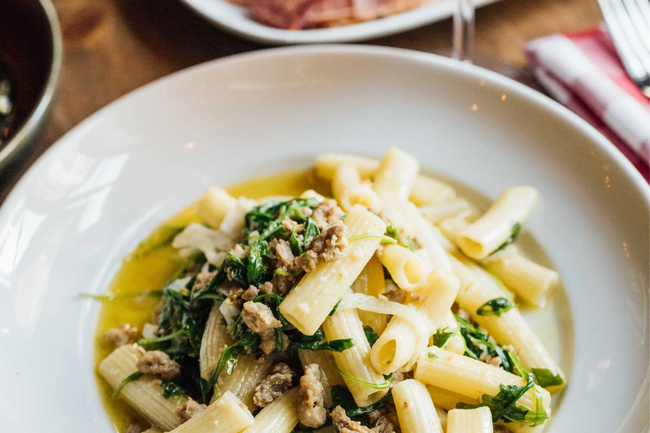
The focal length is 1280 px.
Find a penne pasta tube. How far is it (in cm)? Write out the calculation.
Pixel: (472, 378)
Opposite edges: (418, 362), (550, 399)
Apparent span = √((550 - 418)² + (399 - 362)²) = 137 px
True span ≈ 5.0 cm
Depth = focal length × true span / apparent span = 1280 × 5.0 / 137 = 46.7 cm
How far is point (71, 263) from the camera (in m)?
0.512
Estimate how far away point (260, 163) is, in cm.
54.8
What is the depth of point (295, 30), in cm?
60.7
